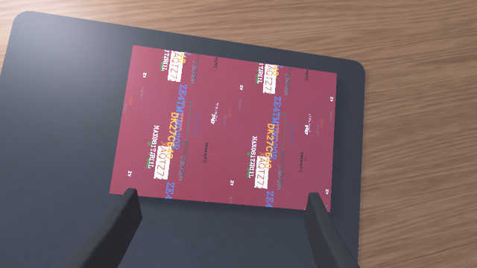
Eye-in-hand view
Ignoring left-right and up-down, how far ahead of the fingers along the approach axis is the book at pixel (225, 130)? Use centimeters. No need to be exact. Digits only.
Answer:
11
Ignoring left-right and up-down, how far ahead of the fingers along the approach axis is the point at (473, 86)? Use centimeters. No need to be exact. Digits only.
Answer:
18
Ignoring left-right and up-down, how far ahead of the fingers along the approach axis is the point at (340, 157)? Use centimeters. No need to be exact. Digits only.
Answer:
12
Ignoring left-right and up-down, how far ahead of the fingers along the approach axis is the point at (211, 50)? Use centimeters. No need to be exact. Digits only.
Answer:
16
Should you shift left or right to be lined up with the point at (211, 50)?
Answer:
left
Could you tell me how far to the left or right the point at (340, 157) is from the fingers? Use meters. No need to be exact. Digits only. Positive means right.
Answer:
0.11
